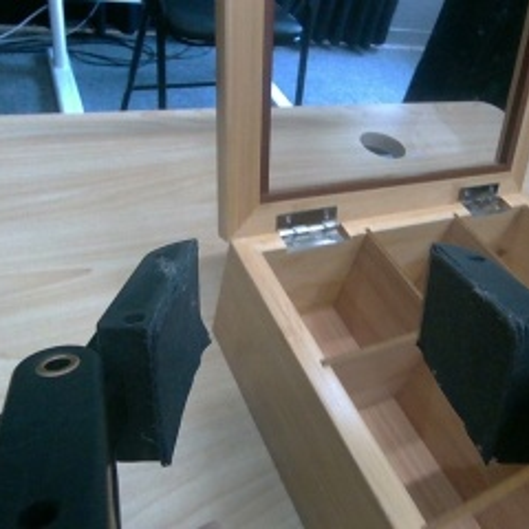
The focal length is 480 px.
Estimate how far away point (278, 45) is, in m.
0.227
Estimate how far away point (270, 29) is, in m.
0.211
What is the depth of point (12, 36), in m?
1.713
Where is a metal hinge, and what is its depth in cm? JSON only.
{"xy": [309, 228], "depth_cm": 26.1}
